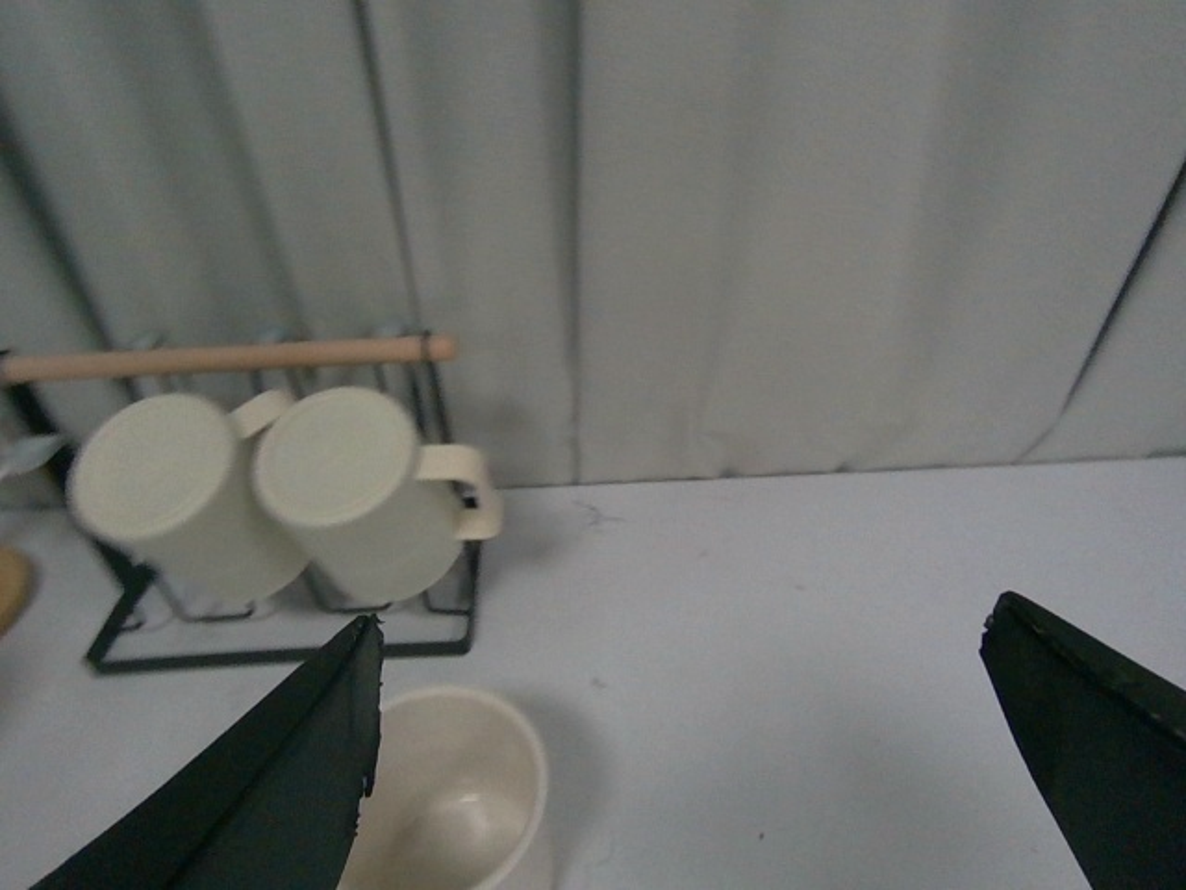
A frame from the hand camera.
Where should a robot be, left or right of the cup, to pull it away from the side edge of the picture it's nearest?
Right

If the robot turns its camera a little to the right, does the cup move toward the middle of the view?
No

